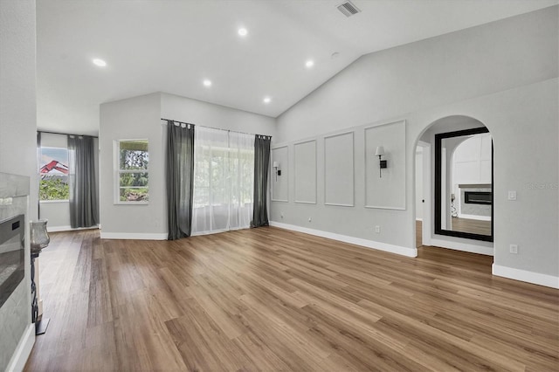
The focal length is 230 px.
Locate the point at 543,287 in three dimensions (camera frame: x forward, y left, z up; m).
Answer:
(2.76, -3.13, -1.21)

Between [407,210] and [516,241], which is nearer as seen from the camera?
[516,241]

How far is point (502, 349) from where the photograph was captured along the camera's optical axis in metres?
1.71

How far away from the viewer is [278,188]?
22.4 ft

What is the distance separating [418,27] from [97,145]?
8796 mm

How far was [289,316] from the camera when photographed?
2135mm

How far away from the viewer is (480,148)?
4.07 metres

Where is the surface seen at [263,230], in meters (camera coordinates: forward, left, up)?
(6.31, 0.44, -1.20)

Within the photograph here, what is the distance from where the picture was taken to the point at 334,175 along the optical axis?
17.2ft

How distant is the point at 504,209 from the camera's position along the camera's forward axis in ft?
10.2

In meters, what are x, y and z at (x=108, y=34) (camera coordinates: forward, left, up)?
(3.30, 2.43, 2.15)

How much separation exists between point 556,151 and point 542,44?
1393 mm

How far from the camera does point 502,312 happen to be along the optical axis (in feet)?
7.30

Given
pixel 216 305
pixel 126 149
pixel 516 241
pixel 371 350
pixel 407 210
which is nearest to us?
pixel 371 350

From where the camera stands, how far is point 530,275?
2.89 m

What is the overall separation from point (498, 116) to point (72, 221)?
9.99 meters

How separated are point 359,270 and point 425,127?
2.58 meters

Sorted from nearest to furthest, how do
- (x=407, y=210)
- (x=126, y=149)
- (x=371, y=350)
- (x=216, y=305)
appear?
(x=371, y=350) < (x=216, y=305) < (x=407, y=210) < (x=126, y=149)

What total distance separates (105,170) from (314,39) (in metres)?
5.23

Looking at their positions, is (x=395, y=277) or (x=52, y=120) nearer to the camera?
(x=395, y=277)

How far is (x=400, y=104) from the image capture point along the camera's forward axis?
4.21 meters

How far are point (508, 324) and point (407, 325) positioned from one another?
2.94 feet
